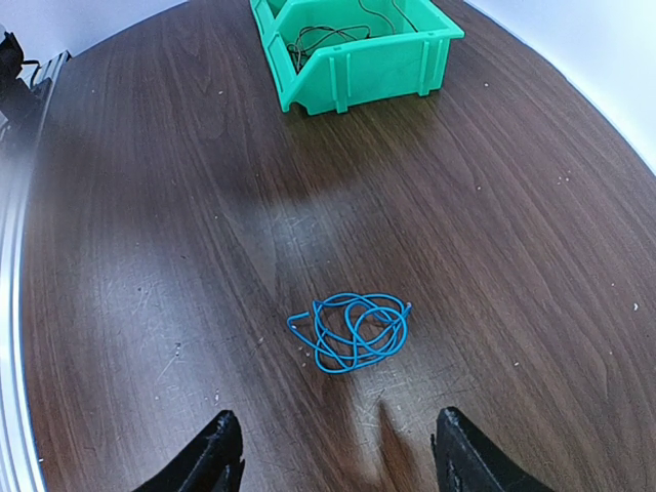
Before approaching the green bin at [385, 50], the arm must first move 44 mm right and 134 mm up.
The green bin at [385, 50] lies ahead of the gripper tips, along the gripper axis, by 255 mm.
